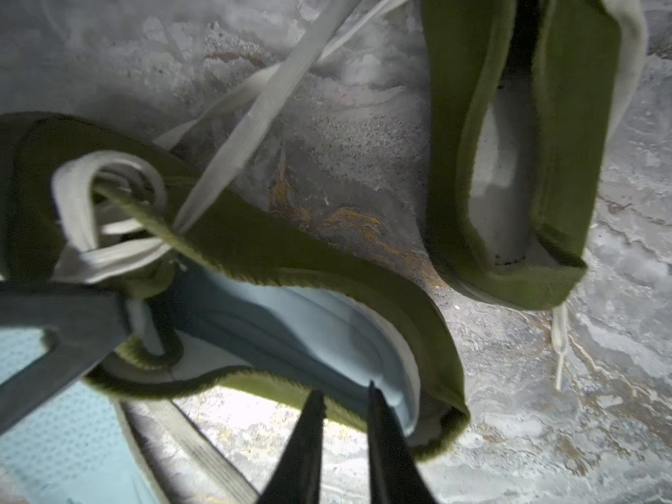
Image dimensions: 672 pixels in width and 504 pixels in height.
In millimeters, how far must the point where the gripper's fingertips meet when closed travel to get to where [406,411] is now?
41

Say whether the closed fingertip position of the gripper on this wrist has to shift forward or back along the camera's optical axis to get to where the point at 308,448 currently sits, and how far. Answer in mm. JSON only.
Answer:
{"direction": "back", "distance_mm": 25}

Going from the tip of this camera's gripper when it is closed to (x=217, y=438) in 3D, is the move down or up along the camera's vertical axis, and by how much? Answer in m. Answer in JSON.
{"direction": "down", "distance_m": 0.065}

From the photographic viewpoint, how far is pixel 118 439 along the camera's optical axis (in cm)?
18.8

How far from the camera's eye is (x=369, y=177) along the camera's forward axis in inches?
6.76

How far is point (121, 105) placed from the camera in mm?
174

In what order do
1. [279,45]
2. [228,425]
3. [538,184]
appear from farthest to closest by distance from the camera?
[228,425], [279,45], [538,184]

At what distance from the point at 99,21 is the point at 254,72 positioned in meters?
0.095

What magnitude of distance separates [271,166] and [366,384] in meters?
0.125

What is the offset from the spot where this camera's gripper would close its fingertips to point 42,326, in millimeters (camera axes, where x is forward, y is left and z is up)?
(-21, 79, 31)

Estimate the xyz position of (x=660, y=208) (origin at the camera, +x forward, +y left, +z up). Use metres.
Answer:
(0.168, -0.205, 0.025)

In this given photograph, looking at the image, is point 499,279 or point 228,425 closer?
point 499,279

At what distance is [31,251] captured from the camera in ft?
0.278

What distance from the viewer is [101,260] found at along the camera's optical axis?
85 millimetres

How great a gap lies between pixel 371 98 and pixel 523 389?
0.648 ft

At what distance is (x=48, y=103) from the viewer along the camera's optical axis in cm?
17.6

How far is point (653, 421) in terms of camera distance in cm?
17.8

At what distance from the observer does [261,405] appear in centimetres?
18.7

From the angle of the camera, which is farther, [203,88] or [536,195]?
[203,88]

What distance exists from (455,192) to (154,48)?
0.621 ft

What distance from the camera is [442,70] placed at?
0.119m

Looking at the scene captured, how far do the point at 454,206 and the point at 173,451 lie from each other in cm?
22.3

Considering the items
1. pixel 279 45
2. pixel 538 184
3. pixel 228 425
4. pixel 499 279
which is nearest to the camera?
pixel 499 279

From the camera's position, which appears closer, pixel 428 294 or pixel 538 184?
pixel 538 184

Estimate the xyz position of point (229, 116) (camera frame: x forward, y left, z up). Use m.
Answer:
(0.172, 0.063, 0.076)

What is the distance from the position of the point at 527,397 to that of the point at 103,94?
1.042 ft

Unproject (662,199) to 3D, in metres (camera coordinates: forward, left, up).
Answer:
(0.168, -0.206, 0.031)
